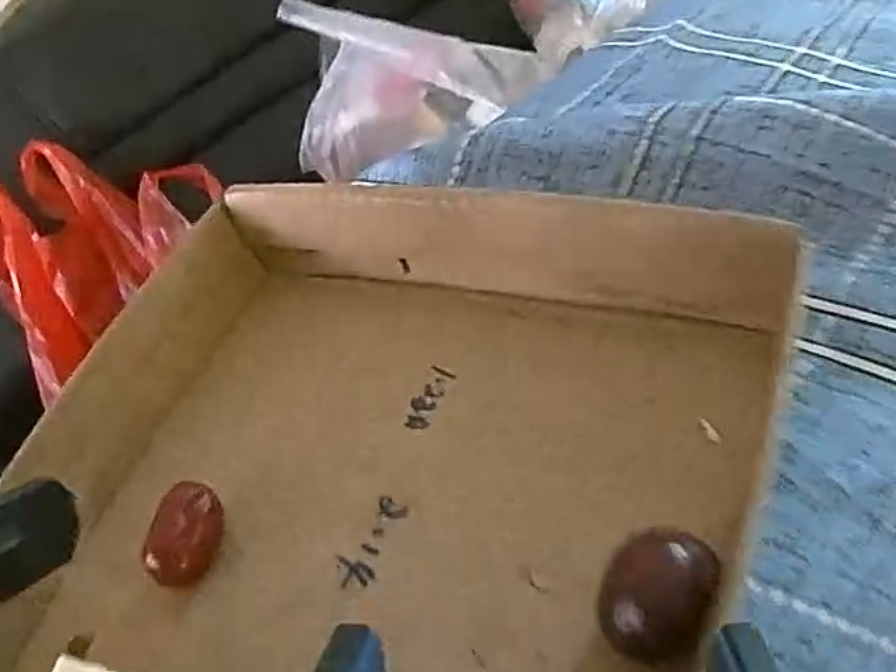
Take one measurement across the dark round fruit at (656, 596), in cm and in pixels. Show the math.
True span ≈ 2.9 cm
Edge pixels: (635, 662), (679, 529)
Span in the image = sqrt((679 - 635)^2 + (662 - 529)^2) = 140 px
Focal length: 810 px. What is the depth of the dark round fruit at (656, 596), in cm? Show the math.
Depth = focal length * true span / span in the image = 810 * 2.9 / 140 = 16.8 cm
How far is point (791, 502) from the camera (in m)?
0.188
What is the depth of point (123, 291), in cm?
82.6
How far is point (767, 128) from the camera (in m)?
0.241
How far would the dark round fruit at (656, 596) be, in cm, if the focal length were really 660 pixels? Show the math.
Depth = focal length * true span / span in the image = 660 * 2.9 / 140 = 13.7 cm
